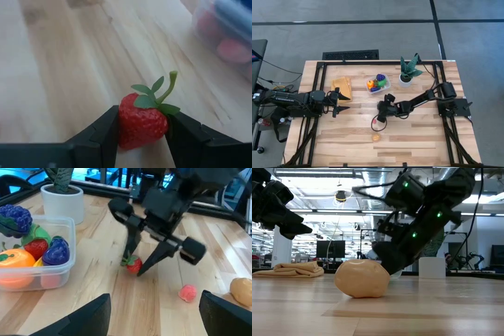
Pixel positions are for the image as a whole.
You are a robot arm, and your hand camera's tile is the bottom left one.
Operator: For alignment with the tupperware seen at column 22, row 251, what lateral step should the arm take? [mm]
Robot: 175 millimeters left.
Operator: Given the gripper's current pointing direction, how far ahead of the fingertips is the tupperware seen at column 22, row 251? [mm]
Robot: 149 millimeters.
